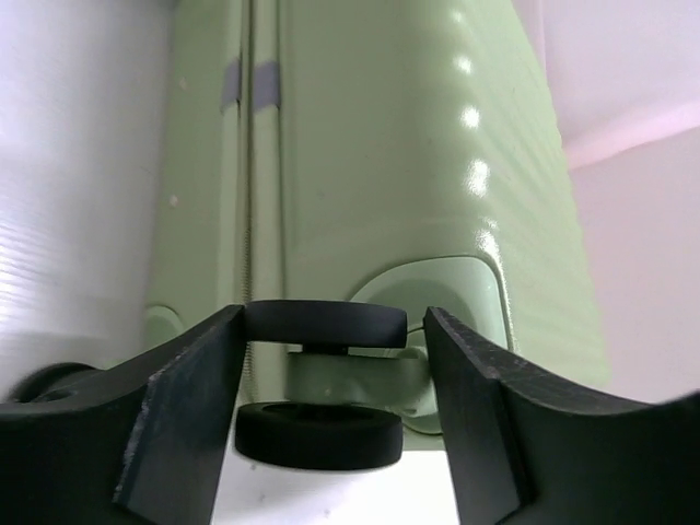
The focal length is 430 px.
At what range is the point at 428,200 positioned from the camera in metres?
0.196

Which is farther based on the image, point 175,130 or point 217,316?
point 175,130

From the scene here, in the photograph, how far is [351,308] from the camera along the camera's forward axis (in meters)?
0.128

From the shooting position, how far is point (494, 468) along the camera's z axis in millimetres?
79

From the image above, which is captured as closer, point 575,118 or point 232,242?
point 232,242

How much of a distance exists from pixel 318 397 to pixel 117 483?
6.7 cm

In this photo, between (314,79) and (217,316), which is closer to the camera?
(217,316)

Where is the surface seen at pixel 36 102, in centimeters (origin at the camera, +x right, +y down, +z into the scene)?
(-20.2, -10.6, 27.0)

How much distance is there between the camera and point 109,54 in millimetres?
319

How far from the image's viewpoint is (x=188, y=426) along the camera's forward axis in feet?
0.320

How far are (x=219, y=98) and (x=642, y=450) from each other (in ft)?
0.999

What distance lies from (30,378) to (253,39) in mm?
246

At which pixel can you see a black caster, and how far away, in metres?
(325, 325), 0.125 metres

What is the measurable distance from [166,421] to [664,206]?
3.095ft

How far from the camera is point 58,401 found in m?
0.070

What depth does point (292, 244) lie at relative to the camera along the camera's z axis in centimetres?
22.5

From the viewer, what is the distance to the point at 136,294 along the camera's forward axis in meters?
0.297

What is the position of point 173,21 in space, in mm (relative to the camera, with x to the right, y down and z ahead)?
(-160, -220, 377)
